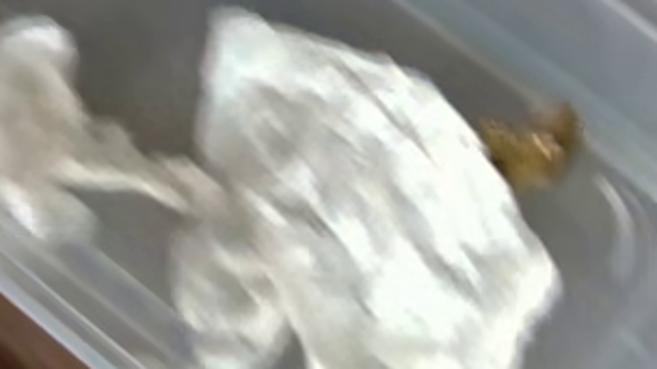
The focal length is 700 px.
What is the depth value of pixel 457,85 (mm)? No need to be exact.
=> It's 312 mm away.
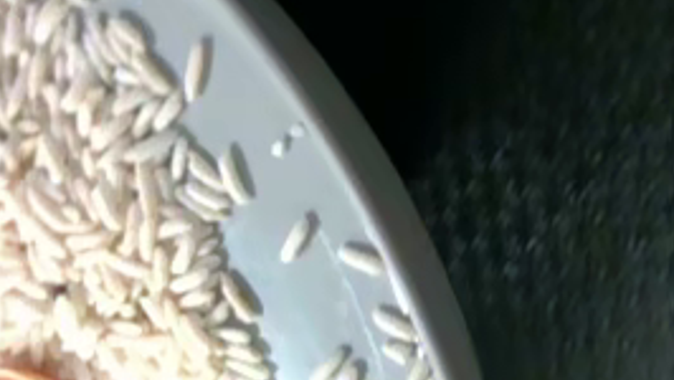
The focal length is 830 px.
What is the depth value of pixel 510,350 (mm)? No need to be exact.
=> It's 138 mm away.
